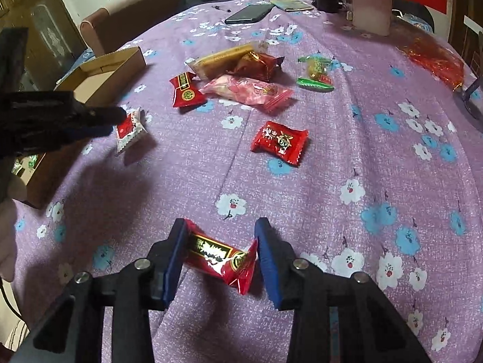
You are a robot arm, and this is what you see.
The black phone located at <249, 13> is staying where it is; to get the red bar located at <186, 89> there, must it go farther from the camera or closer to it? farther
In comparison to the pink packet located at <247, 92>, how is the black phone located at <249, 13> placed relative to the camera: closer or farther? farther
the move from the small red candy located at <279, 141> to the red candy packet located at <219, 257> in camera left/right, up/down, forward/back? 43 mm to the left, then 69 mm down, then 40 mm back
In the wrist camera's frame, what's the left/right, up/down and forward/back translation from the green candy located at <315, 73> to the red bar located at <186, 89>? 137 mm to the left, then 13 mm down, then 31 mm forward
